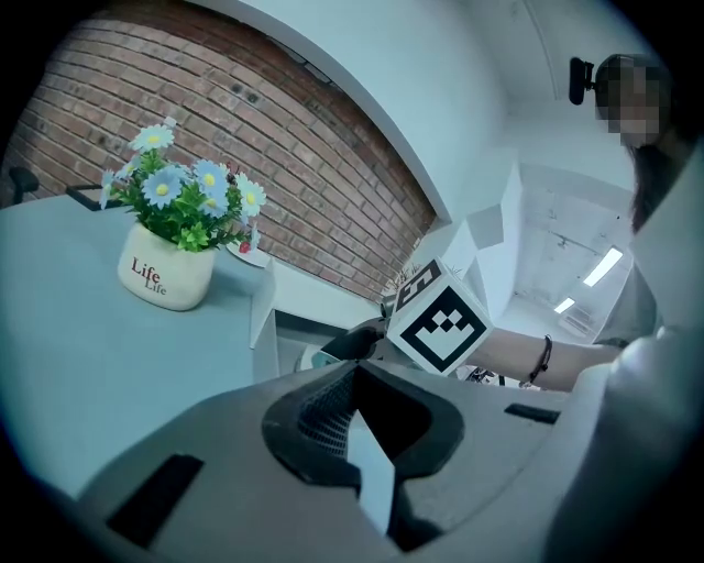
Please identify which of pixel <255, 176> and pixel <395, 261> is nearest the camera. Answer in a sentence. Pixel <255, 176> is closer.
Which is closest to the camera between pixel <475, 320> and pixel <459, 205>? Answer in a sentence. Pretty sure it's pixel <475, 320>.
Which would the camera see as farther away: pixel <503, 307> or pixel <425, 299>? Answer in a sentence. That's pixel <503, 307>.
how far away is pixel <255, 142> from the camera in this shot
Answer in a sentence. I'd say 40.9 centimeters.
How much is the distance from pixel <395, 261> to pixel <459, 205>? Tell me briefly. Approximately 53.5 centimeters.
